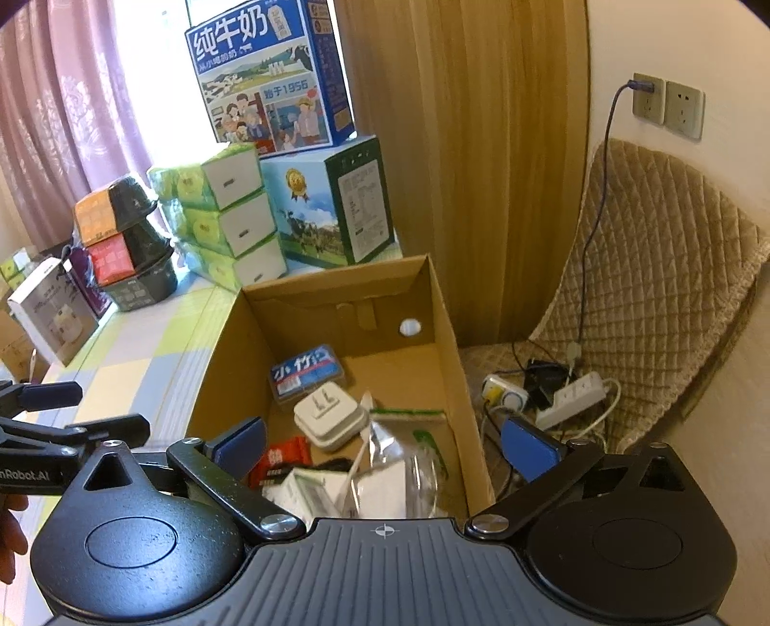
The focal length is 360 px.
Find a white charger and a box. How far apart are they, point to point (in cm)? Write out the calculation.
White charger: at (327, 416), depth ≈ 36.0 cm
Box: at (265, 59), depth ≈ 40.4 cm
Difference across the image ≈ 50.6 cm
Depth difference = 40.4 - 36.0 = 4.4 cm
Straight-line distance = √(difference across the image² + depth difference²) = √(50.6² + 4.4²) = 50.8 cm
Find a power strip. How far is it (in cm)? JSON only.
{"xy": [581, 394], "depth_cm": 60.8}
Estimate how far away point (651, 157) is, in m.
0.419
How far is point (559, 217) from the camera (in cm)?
75.8
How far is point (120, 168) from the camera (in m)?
1.197
